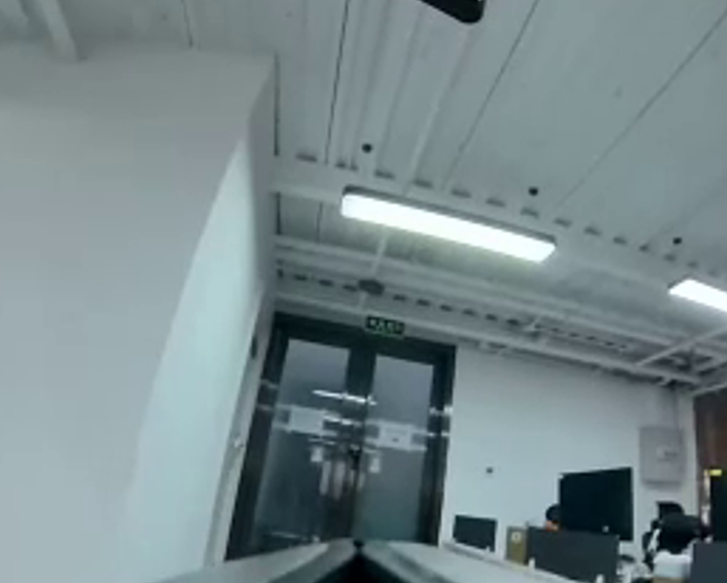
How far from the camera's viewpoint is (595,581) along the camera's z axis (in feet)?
5.04

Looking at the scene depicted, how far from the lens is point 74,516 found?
3.167ft

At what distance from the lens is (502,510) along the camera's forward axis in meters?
3.53

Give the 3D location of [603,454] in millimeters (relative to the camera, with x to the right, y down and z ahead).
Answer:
(2522, 1664, 3905)

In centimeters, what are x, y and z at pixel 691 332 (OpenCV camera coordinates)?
(306.2, 32.9, 339.8)

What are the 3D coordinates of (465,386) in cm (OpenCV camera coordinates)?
(98.4, 90.8, 397.4)

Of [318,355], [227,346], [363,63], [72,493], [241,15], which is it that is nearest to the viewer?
[72,493]

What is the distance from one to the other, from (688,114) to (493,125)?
96.3 cm

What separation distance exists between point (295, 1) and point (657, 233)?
99.24 inches

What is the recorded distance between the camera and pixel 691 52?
1.43 m

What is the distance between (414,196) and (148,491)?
81.08 inches

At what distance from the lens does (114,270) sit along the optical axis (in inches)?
50.41

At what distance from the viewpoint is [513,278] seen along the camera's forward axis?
3.29 metres

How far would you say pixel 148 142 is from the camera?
150.7 cm

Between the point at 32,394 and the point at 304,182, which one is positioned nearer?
the point at 32,394

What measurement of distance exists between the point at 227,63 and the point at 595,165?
191.0 cm

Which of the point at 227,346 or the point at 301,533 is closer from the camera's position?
the point at 227,346

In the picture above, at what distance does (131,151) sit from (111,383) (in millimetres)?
880

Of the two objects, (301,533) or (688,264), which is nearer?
(688,264)

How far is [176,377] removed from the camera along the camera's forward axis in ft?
4.44

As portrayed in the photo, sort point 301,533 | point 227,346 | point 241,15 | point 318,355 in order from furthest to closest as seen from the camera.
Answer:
point 318,355
point 301,533
point 227,346
point 241,15

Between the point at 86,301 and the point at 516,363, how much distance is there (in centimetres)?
388.3

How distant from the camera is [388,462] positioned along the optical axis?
3652 mm
